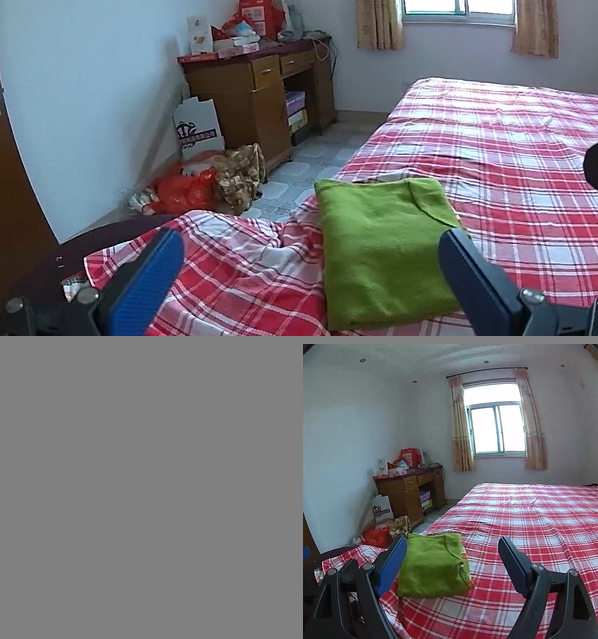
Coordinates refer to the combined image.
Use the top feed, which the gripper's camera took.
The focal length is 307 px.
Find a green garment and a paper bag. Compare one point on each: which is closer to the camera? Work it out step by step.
Green garment: at (383, 253), depth ≈ 35.4 cm
Paper bag: at (197, 126), depth ≈ 184.5 cm
Comparison: 35.4 < 184.5
Closer: green garment
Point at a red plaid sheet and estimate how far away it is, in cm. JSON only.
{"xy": [517, 183], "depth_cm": 52.6}
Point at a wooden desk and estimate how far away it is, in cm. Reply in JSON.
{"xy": [256, 102], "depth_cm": 173.7}
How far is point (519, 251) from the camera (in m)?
0.359
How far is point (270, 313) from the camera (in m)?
0.323
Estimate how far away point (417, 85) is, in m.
1.406
